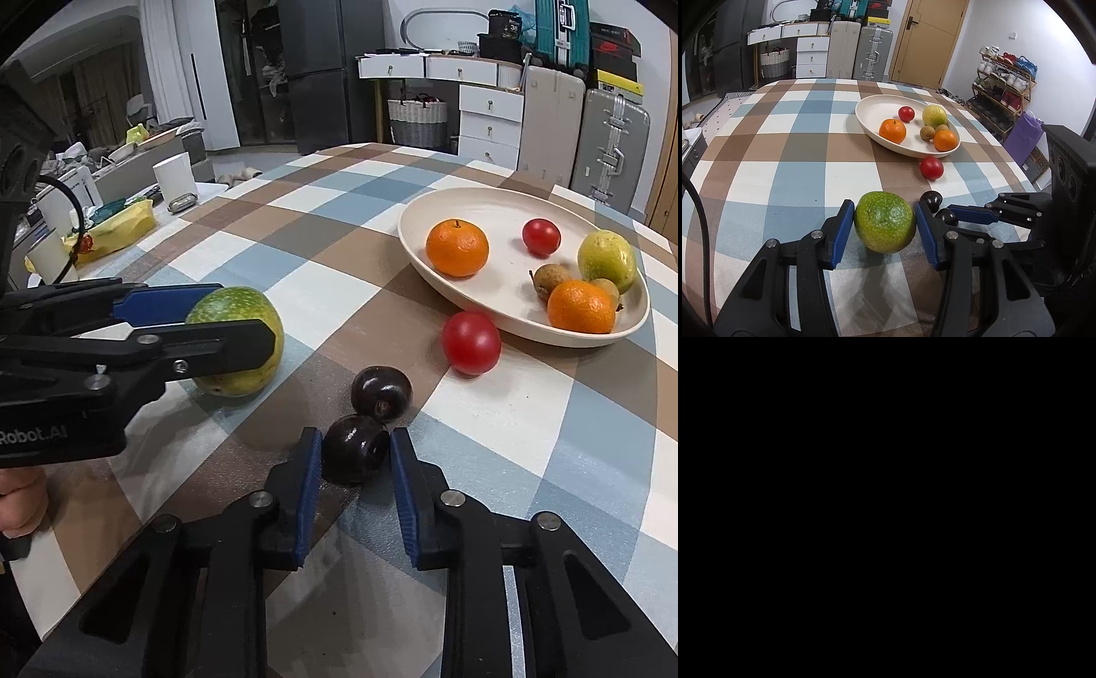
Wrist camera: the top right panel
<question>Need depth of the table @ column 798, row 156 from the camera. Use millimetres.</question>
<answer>about 197 millimetres</answer>
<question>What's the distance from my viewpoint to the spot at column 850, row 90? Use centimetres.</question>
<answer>about 39.6 centimetres</answer>
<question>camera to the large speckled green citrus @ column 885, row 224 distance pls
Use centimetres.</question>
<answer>about 10.3 centimetres</answer>
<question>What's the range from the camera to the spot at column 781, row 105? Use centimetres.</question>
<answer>about 28.5 centimetres</answer>
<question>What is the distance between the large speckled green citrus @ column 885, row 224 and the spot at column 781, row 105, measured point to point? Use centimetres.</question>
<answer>about 33.9 centimetres</answer>
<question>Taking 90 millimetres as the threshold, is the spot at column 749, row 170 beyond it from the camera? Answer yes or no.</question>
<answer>yes</answer>
